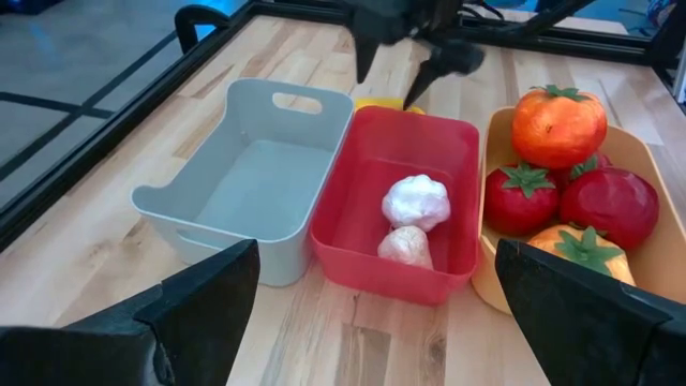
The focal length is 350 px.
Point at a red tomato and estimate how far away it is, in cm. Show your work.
Pixel: (611, 203)
Opposite edges: (599, 232), (626, 170)
Apparent size = √((626 − 599)² + (232 − 170)²) = 68 px
Physical size ≈ 5.3 cm
Distance from the camera = focal length × physical size ÷ apparent size = 350 × 5.3 ÷ 68 = 27.3 cm
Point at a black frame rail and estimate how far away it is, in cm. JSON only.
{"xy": [641, 52], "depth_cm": 59.4}
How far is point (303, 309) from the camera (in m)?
0.29
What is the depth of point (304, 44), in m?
0.60
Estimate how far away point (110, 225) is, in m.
0.34
